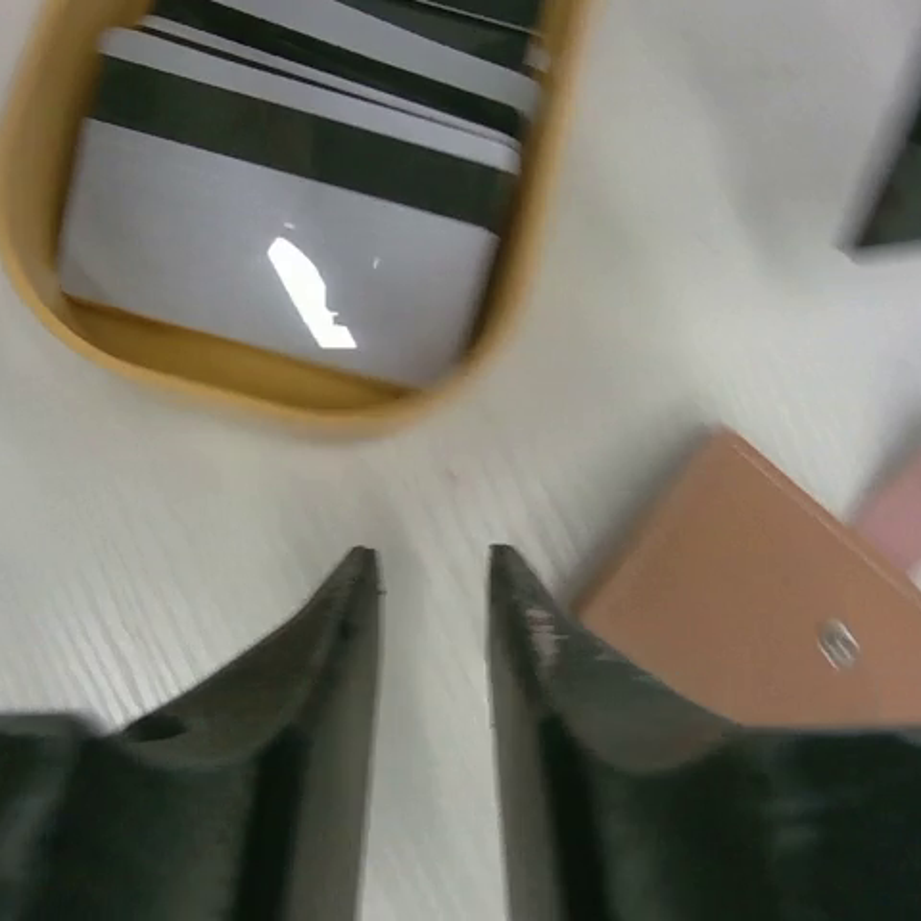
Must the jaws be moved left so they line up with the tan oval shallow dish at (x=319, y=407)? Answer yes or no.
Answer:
yes
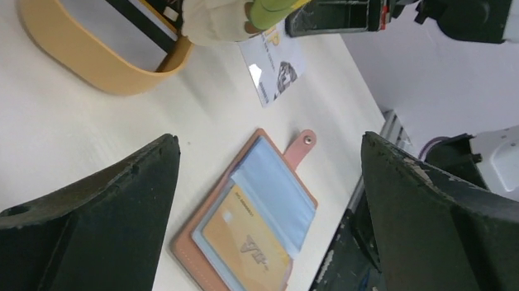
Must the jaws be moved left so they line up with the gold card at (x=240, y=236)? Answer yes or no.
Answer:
yes
